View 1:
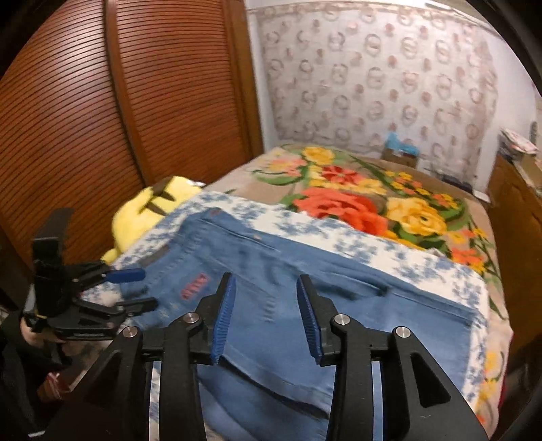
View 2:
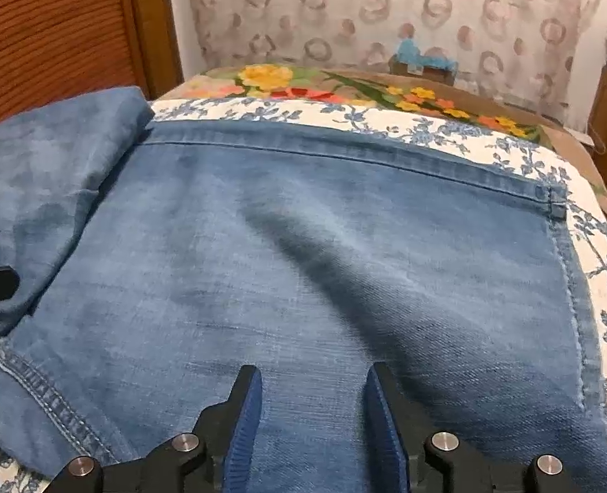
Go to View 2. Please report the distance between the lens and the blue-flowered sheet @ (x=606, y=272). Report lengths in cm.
roughly 15.3 cm
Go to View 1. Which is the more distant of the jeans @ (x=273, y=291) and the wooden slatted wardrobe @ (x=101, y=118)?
the wooden slatted wardrobe
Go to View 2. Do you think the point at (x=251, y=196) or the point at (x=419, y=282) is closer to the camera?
the point at (x=419, y=282)
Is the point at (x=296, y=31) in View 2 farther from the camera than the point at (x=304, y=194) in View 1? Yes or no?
yes
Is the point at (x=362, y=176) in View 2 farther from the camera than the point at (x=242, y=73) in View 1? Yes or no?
no
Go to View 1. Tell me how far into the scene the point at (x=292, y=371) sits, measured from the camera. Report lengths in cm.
roughly 17.0 cm
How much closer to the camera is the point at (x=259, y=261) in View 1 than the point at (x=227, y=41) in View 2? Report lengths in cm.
158.4 cm
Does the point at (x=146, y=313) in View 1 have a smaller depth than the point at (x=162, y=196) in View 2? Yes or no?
no
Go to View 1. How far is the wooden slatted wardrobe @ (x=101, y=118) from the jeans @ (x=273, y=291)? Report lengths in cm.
roughly 86.8 cm
